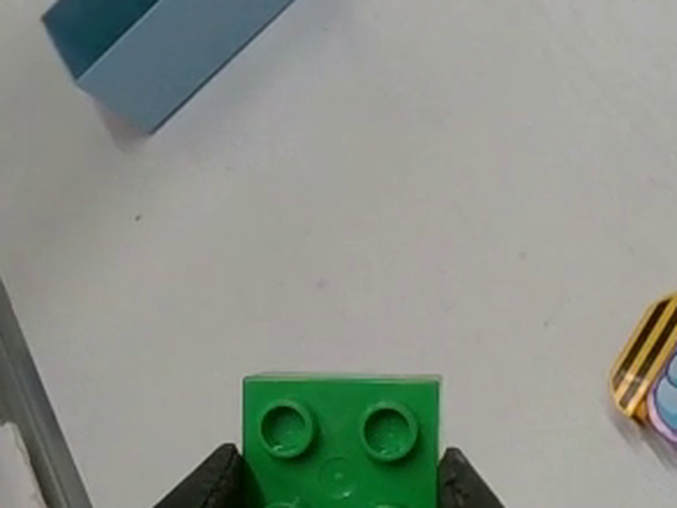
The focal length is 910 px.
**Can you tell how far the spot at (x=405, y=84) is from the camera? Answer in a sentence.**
The spot at (x=405, y=84) appears at a camera distance of 556 millimeters.

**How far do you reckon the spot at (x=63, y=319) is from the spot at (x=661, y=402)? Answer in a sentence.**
A string stretched from the spot at (x=63, y=319) to the spot at (x=661, y=402) would measure 412 millimeters.

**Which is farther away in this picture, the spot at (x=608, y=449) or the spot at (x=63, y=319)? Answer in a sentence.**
Comparing how far the spot at (x=608, y=449) and the spot at (x=63, y=319) are from the camera, the farther is the spot at (x=63, y=319).

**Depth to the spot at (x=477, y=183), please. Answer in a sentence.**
The spot at (x=477, y=183) is at a depth of 508 millimeters.

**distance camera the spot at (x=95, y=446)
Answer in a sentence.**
The image puts the spot at (x=95, y=446) at a depth of 578 millimeters.

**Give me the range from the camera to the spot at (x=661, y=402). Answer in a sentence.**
The range from the camera to the spot at (x=661, y=402) is 386 millimeters.

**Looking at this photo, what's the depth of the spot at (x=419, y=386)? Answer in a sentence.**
In this image, the depth of the spot at (x=419, y=386) is roughly 142 millimeters.

